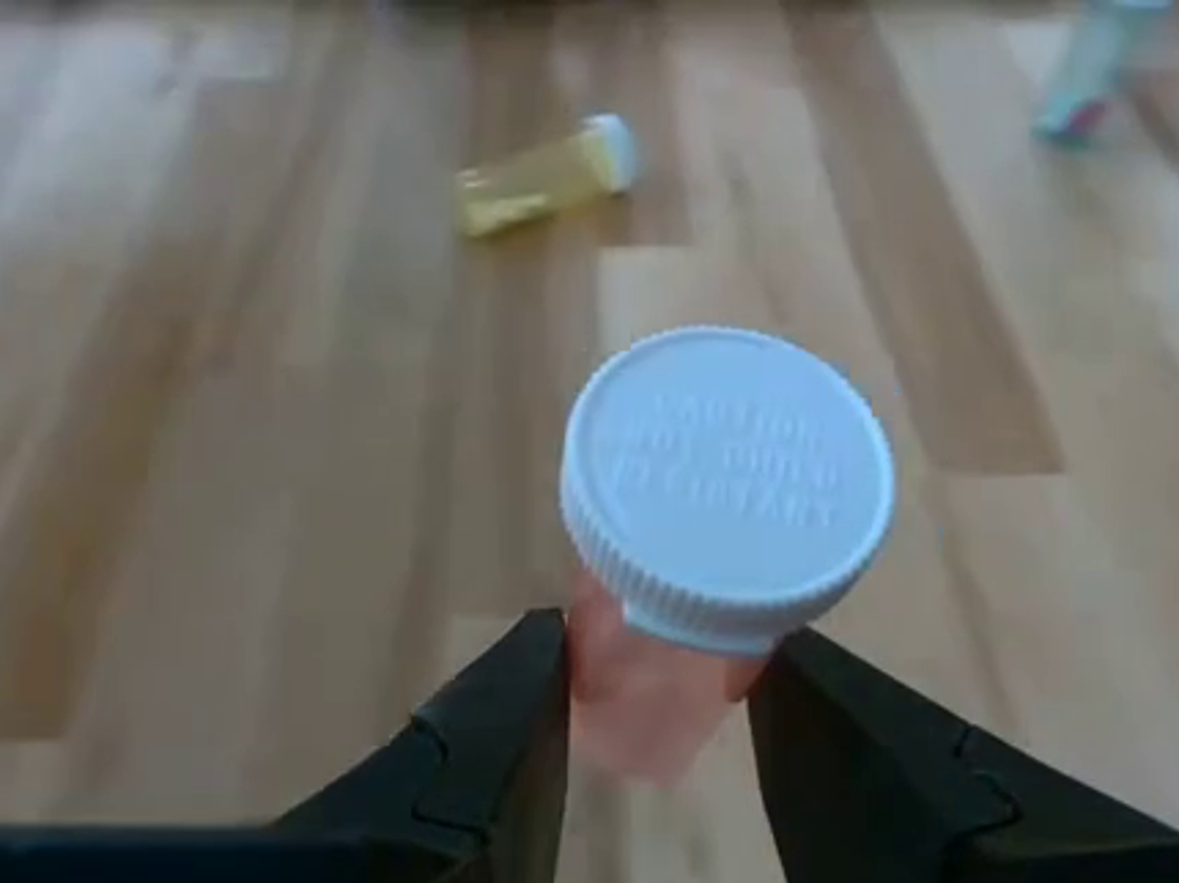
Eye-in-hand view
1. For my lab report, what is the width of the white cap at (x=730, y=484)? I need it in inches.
Around 1.1 in, I'd say.
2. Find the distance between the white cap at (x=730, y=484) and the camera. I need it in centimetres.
The white cap at (x=730, y=484) sits about 7.3 cm away.
